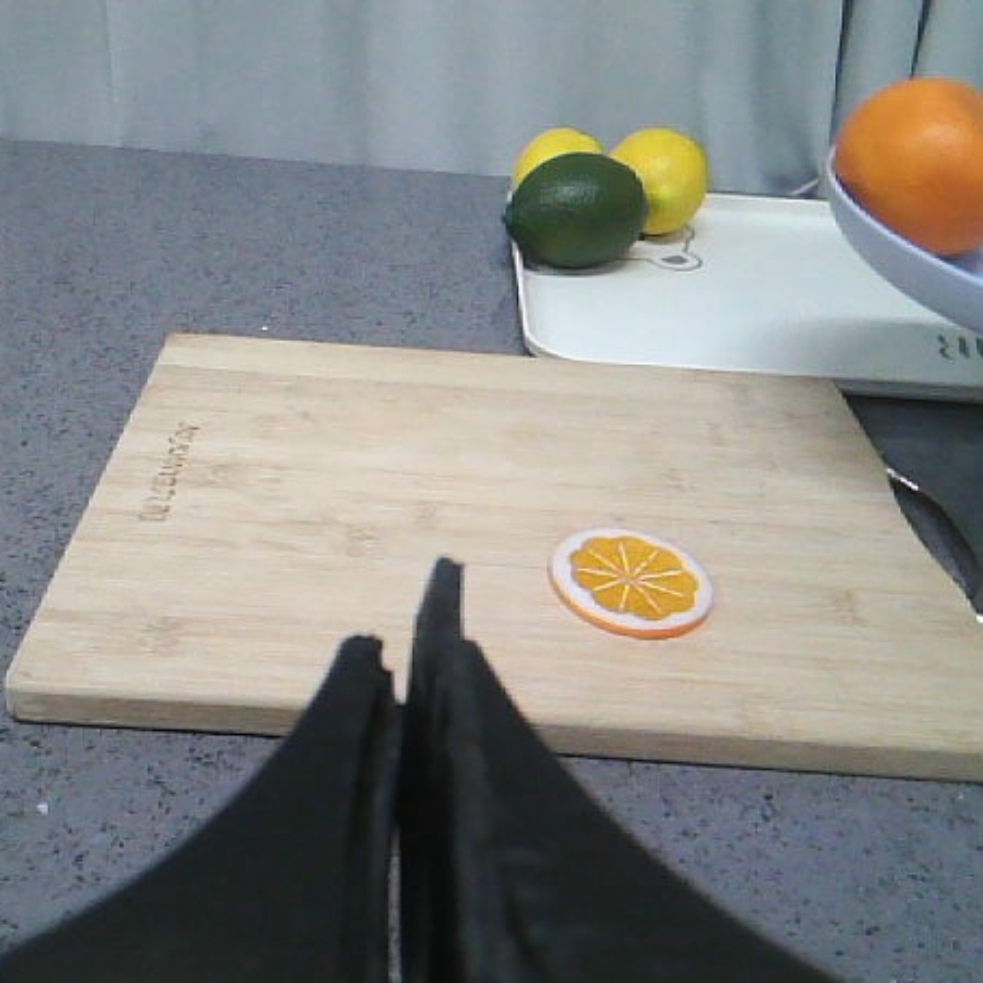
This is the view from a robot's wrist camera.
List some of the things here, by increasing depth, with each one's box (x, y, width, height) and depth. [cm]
orange slice: [549, 527, 165, 111], 38.1 cm
yellow lemon: [610, 128, 100, 106], 67.3 cm
yellow lemon: [512, 126, 91, 58], 69.9 cm

